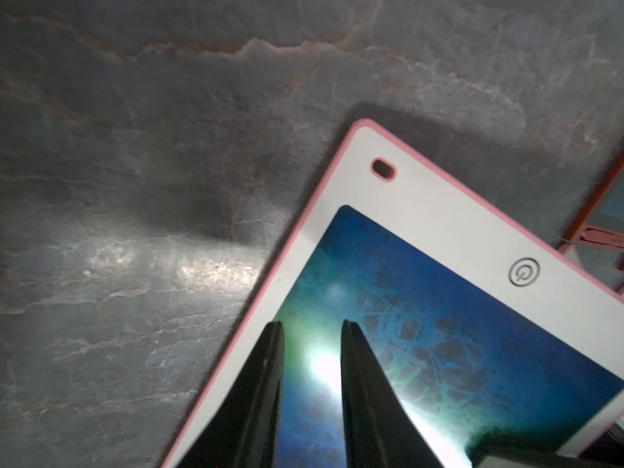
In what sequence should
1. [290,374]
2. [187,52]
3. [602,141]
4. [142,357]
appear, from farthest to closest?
[602,141]
[290,374]
[142,357]
[187,52]

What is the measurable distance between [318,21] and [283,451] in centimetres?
19.2

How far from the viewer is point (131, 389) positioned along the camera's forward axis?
0.367 feet

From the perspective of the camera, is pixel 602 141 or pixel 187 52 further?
pixel 602 141

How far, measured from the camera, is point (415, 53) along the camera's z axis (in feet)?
0.328

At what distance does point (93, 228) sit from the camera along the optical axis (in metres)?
0.085

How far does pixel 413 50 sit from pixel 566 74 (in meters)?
0.096

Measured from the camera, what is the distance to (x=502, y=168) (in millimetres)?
139

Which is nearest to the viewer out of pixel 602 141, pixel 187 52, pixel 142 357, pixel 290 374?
pixel 187 52

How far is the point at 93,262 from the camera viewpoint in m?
0.089

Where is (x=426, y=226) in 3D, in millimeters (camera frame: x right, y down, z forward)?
(52, -3, 120)

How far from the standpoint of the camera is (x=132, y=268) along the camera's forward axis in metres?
0.094

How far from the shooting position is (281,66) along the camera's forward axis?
86 mm

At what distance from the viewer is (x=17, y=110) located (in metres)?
0.068

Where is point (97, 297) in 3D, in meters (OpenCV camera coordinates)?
(-0.078, 0.022, 0.094)

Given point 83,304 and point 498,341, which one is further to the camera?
point 498,341

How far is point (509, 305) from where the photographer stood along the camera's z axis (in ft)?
0.450

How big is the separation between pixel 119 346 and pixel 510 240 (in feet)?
0.583

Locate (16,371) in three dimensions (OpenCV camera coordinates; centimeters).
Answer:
(-10.7, 4.6, 9.3)

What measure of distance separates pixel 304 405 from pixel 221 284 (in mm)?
83

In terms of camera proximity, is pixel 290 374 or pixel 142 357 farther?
pixel 290 374

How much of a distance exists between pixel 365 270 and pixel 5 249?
0.128m

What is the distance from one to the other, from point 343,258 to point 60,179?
10.3 centimetres
